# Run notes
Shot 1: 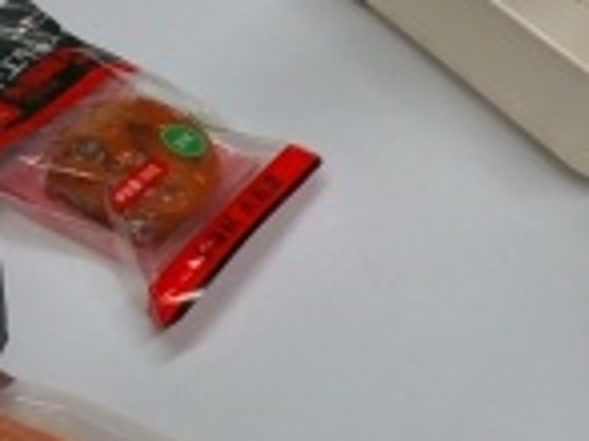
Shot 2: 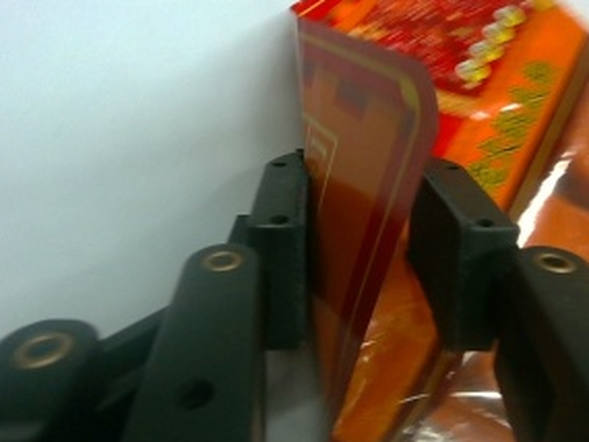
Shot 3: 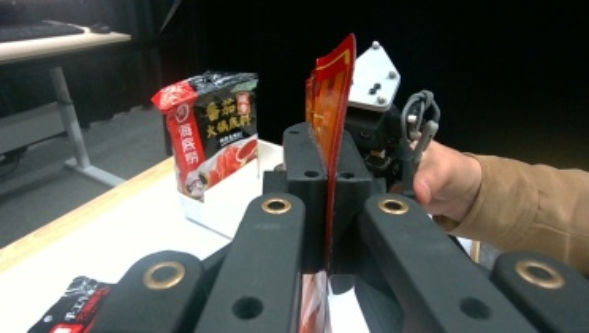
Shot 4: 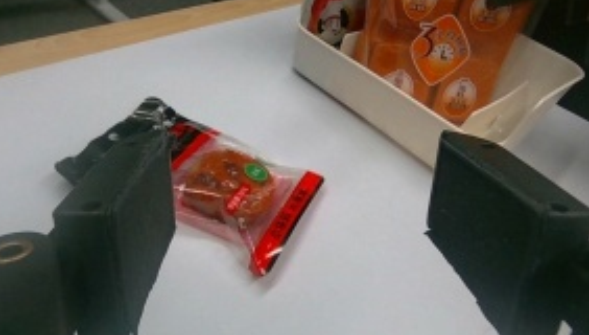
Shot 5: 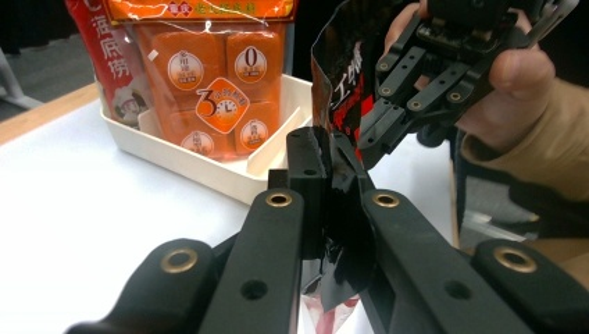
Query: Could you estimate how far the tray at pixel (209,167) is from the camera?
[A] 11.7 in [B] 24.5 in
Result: A
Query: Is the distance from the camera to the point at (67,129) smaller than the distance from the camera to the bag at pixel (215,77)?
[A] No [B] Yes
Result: A
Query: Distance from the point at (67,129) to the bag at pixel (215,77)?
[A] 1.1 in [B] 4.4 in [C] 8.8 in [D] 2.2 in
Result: C
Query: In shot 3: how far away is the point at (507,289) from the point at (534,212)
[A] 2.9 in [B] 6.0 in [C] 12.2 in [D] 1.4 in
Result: C
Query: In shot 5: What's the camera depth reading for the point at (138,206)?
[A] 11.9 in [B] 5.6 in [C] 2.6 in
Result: A
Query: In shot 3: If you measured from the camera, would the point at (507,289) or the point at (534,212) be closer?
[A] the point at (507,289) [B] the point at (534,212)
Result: A
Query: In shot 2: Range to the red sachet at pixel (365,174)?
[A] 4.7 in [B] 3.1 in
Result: B
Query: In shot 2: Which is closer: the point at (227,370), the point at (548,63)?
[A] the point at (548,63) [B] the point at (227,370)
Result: B
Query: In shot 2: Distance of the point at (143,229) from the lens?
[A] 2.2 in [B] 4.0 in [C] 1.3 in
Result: B
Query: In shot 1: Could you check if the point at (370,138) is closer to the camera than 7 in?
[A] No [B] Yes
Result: A
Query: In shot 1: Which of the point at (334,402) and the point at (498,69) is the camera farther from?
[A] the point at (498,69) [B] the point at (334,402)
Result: A
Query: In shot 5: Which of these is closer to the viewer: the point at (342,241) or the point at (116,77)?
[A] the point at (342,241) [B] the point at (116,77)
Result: A
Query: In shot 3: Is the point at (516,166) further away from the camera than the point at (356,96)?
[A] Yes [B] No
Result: A
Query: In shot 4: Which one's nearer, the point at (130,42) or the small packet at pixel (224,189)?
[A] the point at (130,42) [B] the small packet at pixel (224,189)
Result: B
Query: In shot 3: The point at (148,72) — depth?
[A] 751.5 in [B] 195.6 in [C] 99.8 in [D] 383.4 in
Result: C
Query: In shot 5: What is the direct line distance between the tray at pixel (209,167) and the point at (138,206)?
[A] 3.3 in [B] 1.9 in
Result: A
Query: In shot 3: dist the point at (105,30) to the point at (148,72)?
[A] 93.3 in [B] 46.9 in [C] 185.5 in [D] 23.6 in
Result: B
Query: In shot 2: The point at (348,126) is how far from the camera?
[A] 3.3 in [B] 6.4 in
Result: A
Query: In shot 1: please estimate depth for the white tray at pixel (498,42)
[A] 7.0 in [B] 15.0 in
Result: B
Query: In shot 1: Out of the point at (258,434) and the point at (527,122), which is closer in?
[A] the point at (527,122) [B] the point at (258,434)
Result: B
